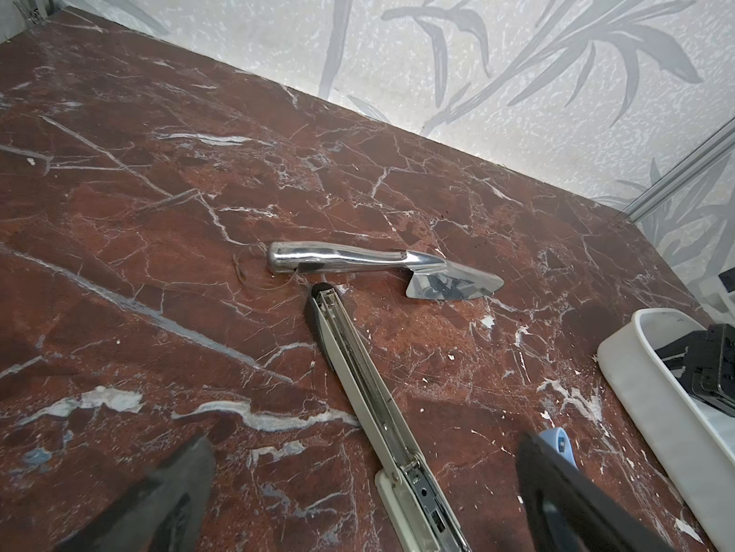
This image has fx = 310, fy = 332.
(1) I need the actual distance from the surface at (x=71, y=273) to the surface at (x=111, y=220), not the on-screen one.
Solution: Around 5.3 cm.
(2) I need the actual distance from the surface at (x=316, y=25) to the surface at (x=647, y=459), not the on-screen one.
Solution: Around 67.0 cm.
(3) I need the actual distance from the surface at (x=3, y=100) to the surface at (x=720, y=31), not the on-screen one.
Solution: Around 100.0 cm.
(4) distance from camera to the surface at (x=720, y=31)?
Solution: It's roughly 53.3 cm from the lens.
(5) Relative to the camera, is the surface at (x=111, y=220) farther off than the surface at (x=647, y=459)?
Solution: no
